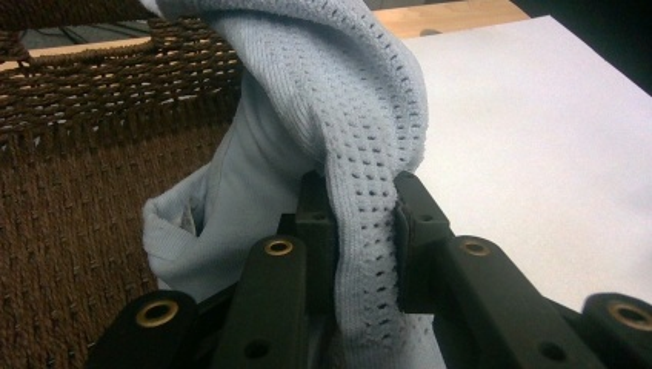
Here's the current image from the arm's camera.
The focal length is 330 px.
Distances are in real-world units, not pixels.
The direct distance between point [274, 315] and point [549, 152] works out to 438 millimetres.
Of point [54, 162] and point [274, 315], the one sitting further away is point [54, 162].
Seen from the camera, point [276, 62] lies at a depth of 98 millimetres.
